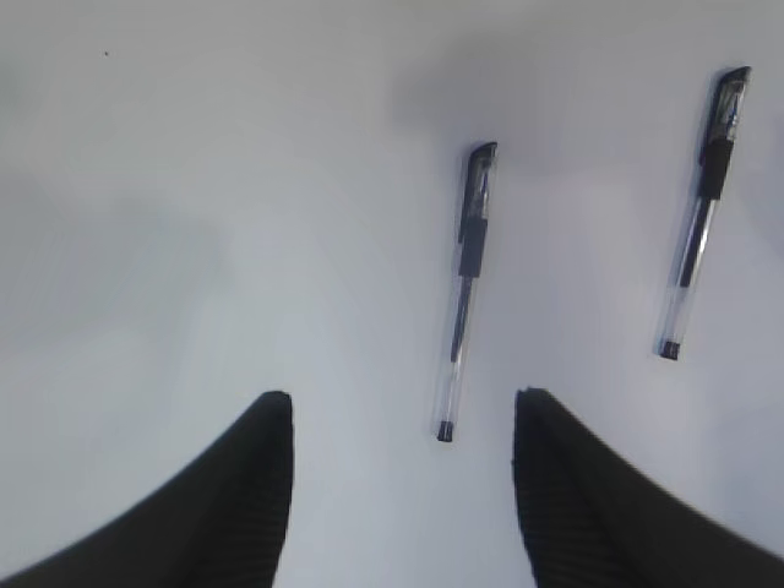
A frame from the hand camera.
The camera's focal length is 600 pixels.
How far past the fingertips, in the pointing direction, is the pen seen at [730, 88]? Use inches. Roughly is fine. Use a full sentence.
The pen seen at [730, 88] lies ahead of the gripper tips, along the gripper axis, by 8 in.
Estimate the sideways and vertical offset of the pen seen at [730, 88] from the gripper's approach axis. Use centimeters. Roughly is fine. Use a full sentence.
In the gripper's own frame, pointing the fingers straight at the pen seen at [730, 88] calls for a shift of 16 cm to the right and 5 cm up.
